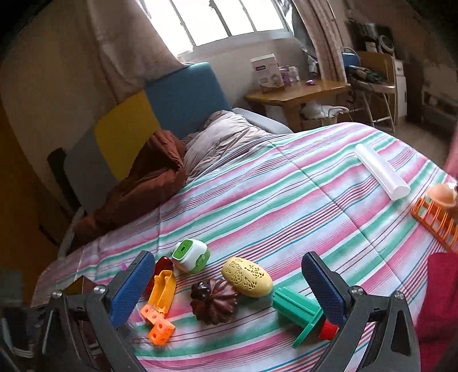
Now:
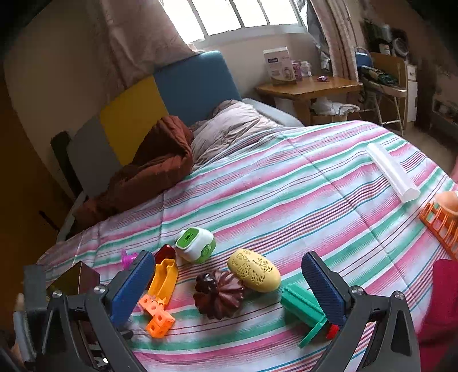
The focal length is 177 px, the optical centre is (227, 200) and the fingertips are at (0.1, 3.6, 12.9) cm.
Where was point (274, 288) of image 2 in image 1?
[266, 293]
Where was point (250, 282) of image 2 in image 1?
[243, 288]
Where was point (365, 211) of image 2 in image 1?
[354, 212]
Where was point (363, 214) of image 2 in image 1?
[353, 216]
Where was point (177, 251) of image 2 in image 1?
[174, 262]
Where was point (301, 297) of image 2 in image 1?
[292, 300]
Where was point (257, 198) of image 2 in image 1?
[249, 207]
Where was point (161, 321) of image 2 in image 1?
[162, 328]
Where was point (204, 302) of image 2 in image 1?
[200, 309]
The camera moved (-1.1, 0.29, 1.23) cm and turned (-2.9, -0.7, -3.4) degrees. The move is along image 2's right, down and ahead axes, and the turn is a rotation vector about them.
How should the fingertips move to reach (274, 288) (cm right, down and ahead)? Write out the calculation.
Match in image 1: (266, 293)
Lens distortion: too large to triangulate
Depth: about 18.0 cm
Right of the camera: about 5.4 cm
Down from the camera: about 10.2 cm
From the fingertips = (right, down, depth) - fingertips = (5.4, 10.2, 18.0) - (0.1, 3.6, 12.9) = (5.3, 6.6, 5.1) cm
Is that point where the fingertips would close? no
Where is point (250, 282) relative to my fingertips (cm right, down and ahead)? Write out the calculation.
Match in image 1: (243, 288)
Lens distortion: too large to triangulate
Depth: about 18.7 cm
Right of the camera: about 2.6 cm
Down from the camera: about 9.5 cm
From the fingertips = (right, down, depth) - fingertips = (2.6, 9.5, 18.7) - (0.1, 3.6, 12.9) = (2.5, 5.9, 5.8) cm
Is that point where the fingertips would close? no
